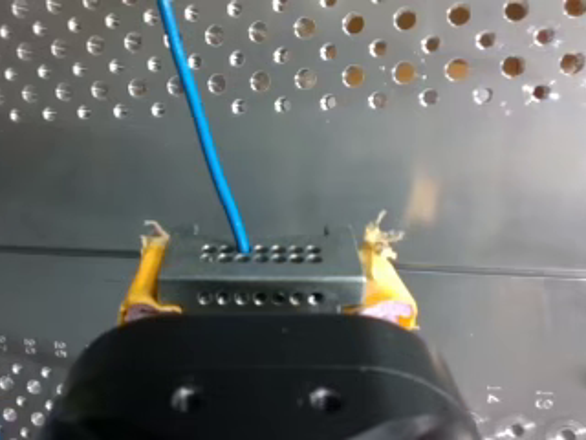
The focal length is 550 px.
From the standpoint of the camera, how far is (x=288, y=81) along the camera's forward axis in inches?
9.28

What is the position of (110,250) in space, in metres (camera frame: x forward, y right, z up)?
(0.274, -0.093, -0.015)

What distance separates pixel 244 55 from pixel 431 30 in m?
0.08

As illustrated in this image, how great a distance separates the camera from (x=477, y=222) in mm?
229

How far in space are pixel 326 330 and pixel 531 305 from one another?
174 millimetres

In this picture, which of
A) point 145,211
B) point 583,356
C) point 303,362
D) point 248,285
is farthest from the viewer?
point 145,211

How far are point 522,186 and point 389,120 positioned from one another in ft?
0.19

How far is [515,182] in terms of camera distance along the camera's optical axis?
222 mm

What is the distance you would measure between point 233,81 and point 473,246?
0.12m

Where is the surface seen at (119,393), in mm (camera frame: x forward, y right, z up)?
(71, -23, -23)

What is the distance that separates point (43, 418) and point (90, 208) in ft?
0.43

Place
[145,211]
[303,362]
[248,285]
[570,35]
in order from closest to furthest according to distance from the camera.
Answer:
[303,362] < [248,285] < [570,35] < [145,211]

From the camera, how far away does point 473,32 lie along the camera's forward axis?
21.5cm

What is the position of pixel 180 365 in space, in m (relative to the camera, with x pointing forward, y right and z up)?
(0.076, -0.016, -0.020)

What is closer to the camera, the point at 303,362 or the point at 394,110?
the point at 303,362

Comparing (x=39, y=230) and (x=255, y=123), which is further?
(x=39, y=230)

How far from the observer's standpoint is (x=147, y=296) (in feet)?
0.37

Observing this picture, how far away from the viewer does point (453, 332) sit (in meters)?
0.24

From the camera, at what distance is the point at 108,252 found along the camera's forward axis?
0.901 feet

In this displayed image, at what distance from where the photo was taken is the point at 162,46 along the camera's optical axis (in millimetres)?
246

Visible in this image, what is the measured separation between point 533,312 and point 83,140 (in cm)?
21.8

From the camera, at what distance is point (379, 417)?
0.228 ft
